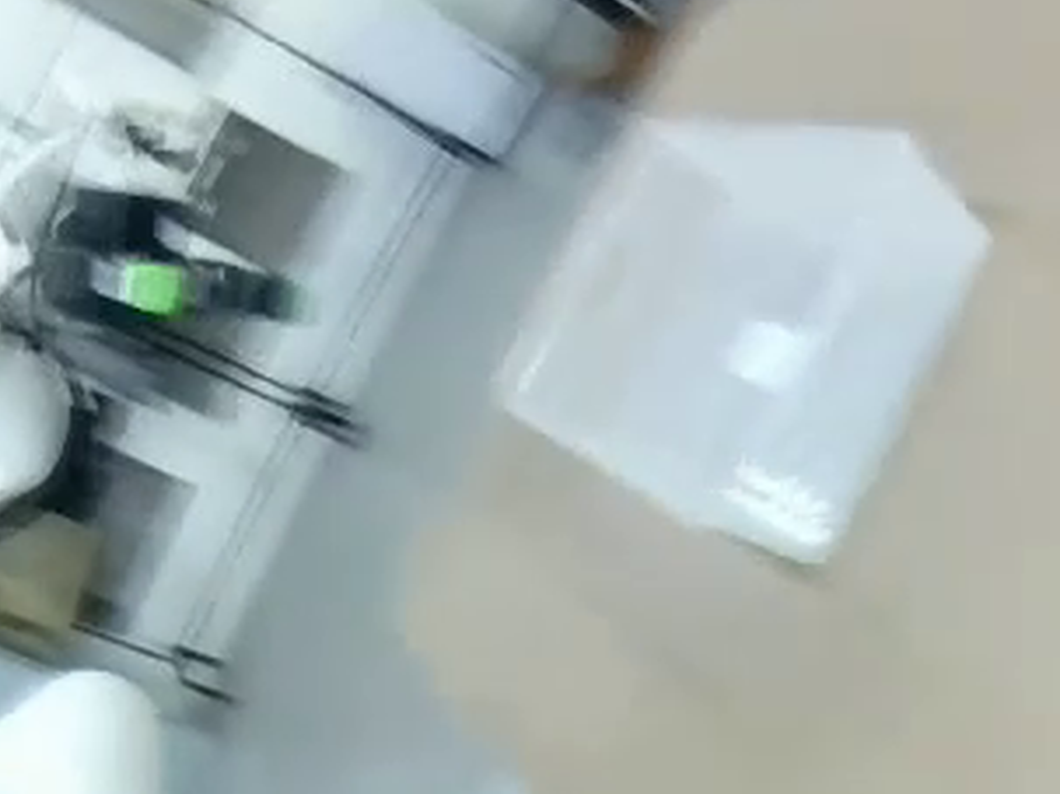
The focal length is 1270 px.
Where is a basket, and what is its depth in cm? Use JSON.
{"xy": [753, 327], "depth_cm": 72.9}
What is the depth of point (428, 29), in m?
3.675
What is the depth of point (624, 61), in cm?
333.4
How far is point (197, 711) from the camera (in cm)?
403.8
